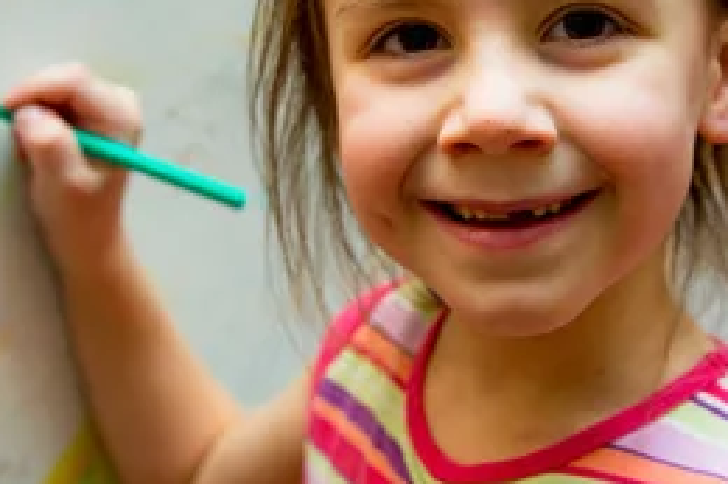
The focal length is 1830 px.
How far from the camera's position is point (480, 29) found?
2.21 ft

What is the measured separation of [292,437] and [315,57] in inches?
8.3

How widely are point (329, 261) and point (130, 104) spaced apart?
0.69 ft

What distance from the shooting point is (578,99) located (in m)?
0.67

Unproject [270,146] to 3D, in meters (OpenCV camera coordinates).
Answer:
(-0.04, -0.04, 0.84)

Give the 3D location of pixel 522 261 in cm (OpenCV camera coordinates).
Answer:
(6, 1, 69)

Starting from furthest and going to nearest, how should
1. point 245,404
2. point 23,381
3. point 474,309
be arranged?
1. point 245,404
2. point 23,381
3. point 474,309

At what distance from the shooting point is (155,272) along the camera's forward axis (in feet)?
2.99

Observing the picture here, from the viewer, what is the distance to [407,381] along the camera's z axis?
2.74ft

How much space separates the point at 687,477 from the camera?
2.43 ft

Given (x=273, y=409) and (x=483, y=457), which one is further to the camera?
(x=273, y=409)

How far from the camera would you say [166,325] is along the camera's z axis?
2.90ft

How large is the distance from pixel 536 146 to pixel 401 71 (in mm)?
63

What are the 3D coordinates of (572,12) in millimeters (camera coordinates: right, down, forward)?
(79, -87, 686)

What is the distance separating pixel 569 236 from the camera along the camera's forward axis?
69 cm

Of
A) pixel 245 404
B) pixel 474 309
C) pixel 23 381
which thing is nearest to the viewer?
pixel 474 309

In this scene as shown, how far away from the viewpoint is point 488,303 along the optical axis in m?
0.70

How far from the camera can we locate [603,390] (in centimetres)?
77

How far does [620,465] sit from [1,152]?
0.30 metres

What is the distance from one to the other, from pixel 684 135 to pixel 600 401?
130 mm

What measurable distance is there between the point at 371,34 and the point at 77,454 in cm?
29

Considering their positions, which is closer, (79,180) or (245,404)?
(79,180)
